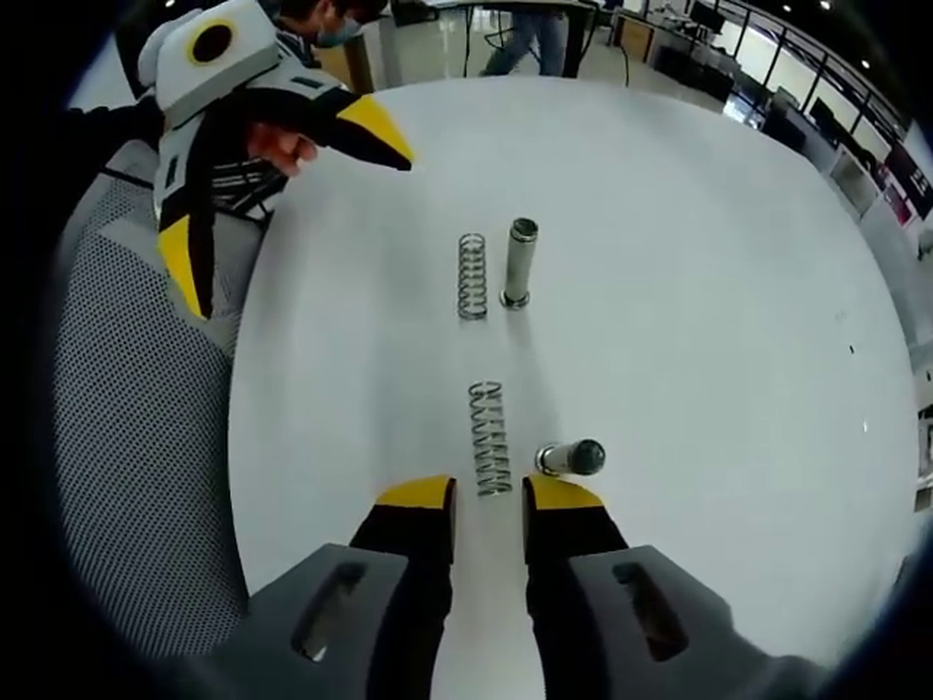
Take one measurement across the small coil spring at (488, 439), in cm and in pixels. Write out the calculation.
Physical span ≈ 5.4 cm
Opposite edges: (483, 382), (494, 493)
Span in the image = √((494 − 483)² + (493 − 382)²) = 112 px
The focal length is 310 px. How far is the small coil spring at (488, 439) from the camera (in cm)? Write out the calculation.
Distance = focal length × physical span ÷ span in the image = 310 × 5.4 ÷ 112 = 14.9 cm
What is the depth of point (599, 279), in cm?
17.6
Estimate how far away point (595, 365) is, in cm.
15.5
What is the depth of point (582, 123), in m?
0.26
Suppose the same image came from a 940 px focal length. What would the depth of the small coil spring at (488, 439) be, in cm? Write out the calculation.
Distance = focal length × physical span ÷ span in the image = 940 × 5.4 ÷ 112 = 45.3 cm
